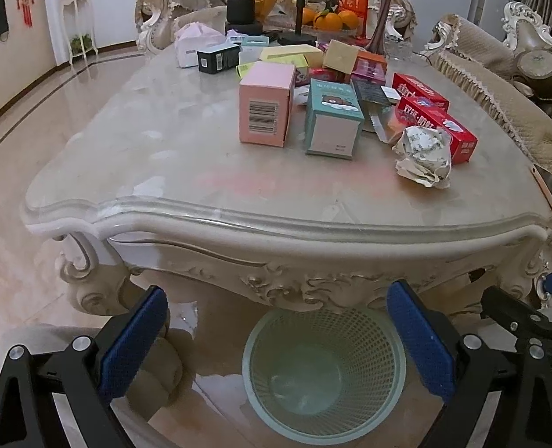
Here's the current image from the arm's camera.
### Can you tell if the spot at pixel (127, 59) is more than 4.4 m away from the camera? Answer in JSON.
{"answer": false}

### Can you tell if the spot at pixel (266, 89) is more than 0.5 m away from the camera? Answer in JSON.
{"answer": false}

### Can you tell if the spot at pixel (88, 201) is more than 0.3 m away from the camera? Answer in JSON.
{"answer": false}

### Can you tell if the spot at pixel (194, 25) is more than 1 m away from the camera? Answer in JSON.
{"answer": false}

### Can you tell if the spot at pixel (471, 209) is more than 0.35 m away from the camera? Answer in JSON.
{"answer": false}

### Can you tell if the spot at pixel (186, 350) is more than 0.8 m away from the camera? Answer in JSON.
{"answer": false}

